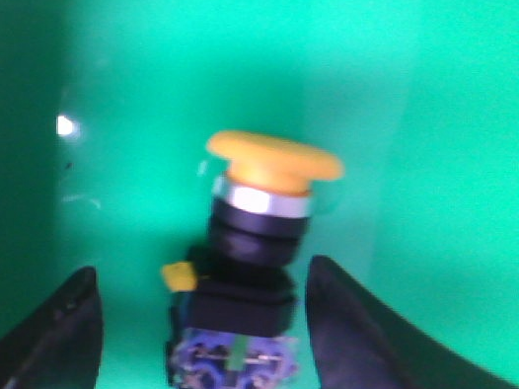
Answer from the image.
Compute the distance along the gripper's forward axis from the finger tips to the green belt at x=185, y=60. ~35 mm.
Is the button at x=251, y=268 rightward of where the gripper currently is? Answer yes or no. Yes.
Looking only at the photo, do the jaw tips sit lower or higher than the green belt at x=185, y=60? Lower.
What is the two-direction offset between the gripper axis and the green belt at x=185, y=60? 6 mm to the left, then 52 mm up.
